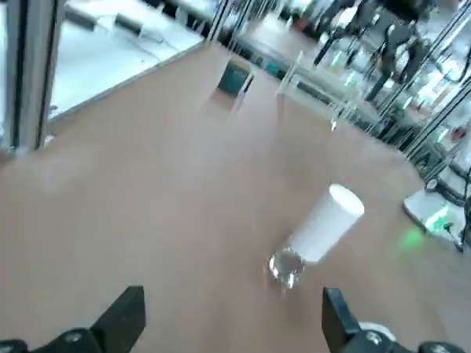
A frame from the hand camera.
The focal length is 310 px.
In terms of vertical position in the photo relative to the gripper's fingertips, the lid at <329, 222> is further up.
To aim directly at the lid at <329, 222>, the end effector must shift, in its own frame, down.
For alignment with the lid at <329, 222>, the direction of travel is right.
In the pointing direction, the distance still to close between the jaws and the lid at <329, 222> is 283 mm.
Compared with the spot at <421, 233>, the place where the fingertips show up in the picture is lower.
